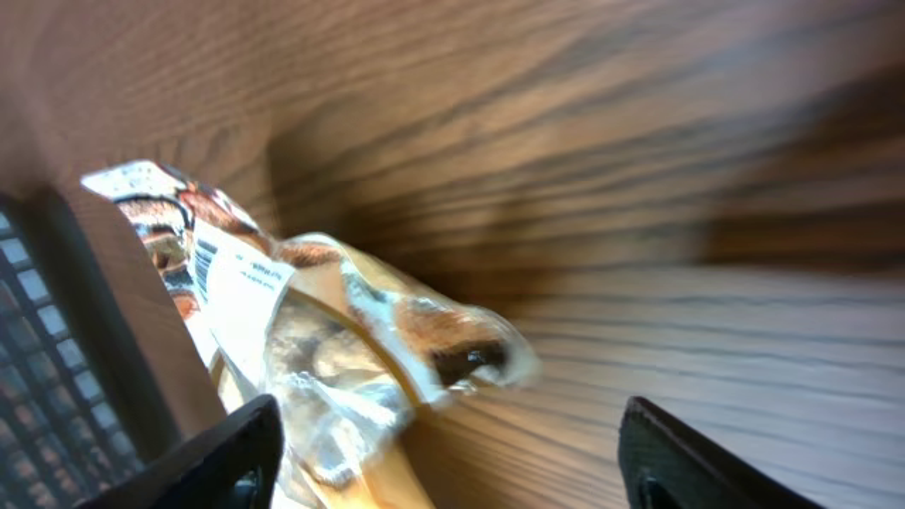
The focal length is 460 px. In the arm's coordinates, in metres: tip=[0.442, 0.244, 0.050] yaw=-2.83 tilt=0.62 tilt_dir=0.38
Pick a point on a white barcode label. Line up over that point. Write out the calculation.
White barcode label: pixel (241, 277)
Spot straight below the gripper: (561, 297)
Gap right in the image ≈ -0.082 m
Gap up in the image ≈ 0.003 m
Image right, in the arm's axes = (cos(yaw), sin(yaw)) = (cos(-2.83), sin(-2.83)) = (-0.952, -0.307)
Image up, in the arm's axes = (-sin(yaw), cos(yaw)) = (0.307, -0.952)
Move = gap right × image right + gap up × image up = -0.082 × (-0.952, -0.307) + 0.003 × (0.307, -0.952) = (0.079, 0.022) m
Goal = tip + move = (0.442, 0.244) + (0.079, 0.022) = (0.521, 0.266) m
Distance to move = √(0.079² + 0.022²) = 0.082 m
Lined up before moving (within 0.02 m)? 0.082 ≥ 0.02, so no
